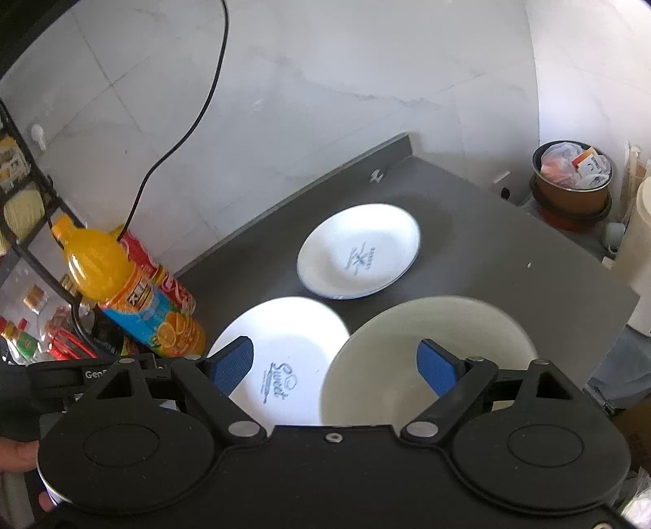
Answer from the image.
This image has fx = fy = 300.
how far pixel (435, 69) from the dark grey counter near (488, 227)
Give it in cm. 37.0 cm.
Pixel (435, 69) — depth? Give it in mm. 502 mm.
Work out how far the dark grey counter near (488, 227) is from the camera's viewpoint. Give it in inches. 15.3 in.
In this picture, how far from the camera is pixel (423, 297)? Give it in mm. 358 mm.
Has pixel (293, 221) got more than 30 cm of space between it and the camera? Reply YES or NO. YES.
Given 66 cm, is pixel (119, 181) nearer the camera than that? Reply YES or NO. YES.
